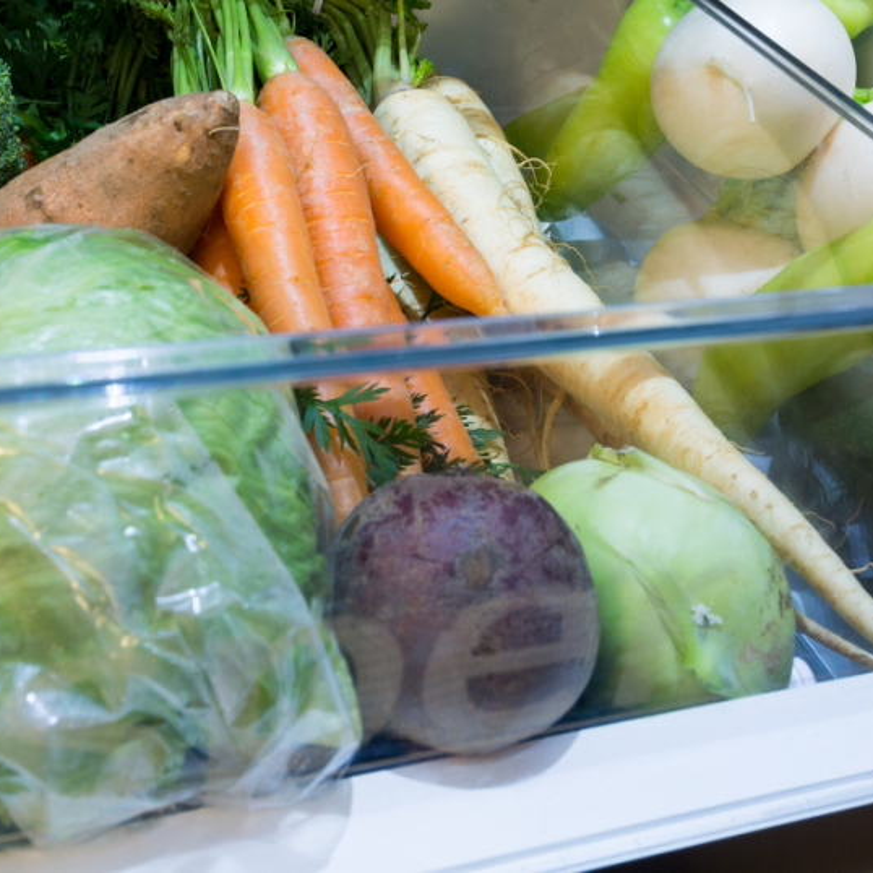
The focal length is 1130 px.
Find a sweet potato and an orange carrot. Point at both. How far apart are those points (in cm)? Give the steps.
Sweet potato: at (133, 176), depth: about 43.5 cm
Orange carrot: at (279, 266), depth: about 45.6 cm
Difference across the image: about 6.2 cm
Depth difference = 45.6 - 43.5 = 2.1 cm
Straight-line distance = sqrt(difference across the image^2 + depth difference^2) = sqrt(6.2^2 + 2.1^2) = 6.5 cm
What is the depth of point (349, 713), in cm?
30.6
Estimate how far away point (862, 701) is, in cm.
34.7
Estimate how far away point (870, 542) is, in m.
0.39
